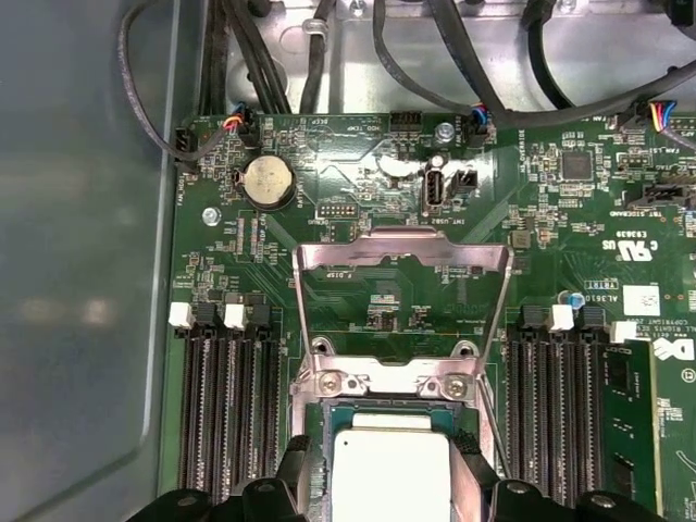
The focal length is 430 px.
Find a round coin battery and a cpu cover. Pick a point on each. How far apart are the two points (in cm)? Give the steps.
Round coin battery: at (269, 179), depth ≈ 17.2 cm
Cpu cover: at (402, 253), depth ≈ 16.9 cm
Difference in the image plane ≈ 6.1 cm
Depth difference = 17.2 - 16.9 = 0.3 cm
Straight-line distance = sqrt(difference in the image plane^2 + depth difference^2) = sqrt(6.1^2 + 0.3^2) = 6.1 cm
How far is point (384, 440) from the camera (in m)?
0.155
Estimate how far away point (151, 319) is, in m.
0.167
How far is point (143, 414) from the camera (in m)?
0.161
